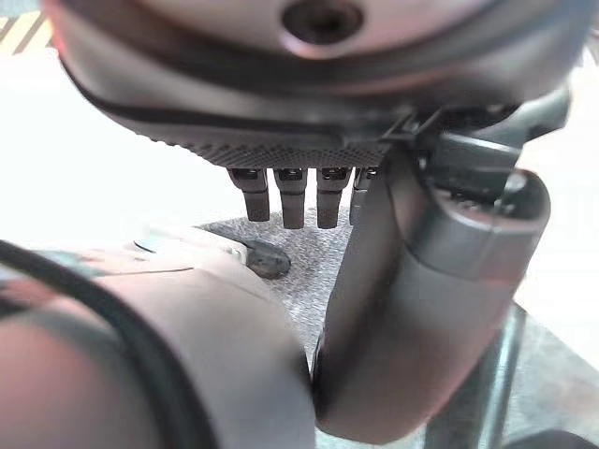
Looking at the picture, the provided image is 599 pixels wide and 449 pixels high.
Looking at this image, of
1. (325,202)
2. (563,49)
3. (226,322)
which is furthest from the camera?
(325,202)

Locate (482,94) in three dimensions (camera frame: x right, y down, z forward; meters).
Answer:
(0.028, -0.024, 0.048)

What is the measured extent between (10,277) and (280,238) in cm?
50.4

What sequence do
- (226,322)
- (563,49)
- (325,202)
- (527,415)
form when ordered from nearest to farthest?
(563,49)
(226,322)
(325,202)
(527,415)

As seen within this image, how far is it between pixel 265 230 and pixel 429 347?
1.718ft

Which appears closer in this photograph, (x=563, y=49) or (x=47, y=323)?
(x=563, y=49)

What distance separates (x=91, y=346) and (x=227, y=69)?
6.7cm

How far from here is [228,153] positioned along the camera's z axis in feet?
0.26

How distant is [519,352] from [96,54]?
0.46m

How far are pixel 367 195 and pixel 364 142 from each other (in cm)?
1.3

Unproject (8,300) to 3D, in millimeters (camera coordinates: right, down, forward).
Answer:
(-73, 15, 66)

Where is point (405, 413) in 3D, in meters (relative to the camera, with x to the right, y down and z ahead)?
(0.026, 0.050, 0.080)

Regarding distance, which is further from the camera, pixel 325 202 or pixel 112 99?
pixel 325 202

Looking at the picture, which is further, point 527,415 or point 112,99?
point 527,415

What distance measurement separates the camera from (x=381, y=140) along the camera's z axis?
0.06 metres

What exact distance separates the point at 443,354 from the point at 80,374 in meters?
0.08

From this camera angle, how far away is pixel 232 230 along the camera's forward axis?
565 mm

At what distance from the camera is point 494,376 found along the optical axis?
34.6 cm

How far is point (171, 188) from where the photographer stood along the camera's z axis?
1.832 ft

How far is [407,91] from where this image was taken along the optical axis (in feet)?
0.16

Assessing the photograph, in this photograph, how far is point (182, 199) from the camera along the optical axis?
22.01 inches

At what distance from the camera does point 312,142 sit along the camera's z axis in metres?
0.06

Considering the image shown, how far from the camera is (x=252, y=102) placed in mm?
53
